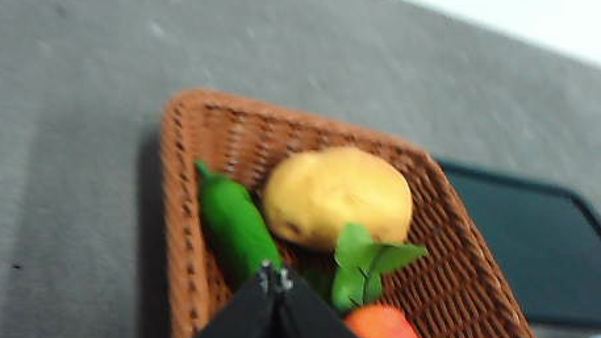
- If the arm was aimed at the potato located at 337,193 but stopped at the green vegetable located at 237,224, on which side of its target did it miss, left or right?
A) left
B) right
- A) left
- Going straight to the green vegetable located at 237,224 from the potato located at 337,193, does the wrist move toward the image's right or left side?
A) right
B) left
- B) left
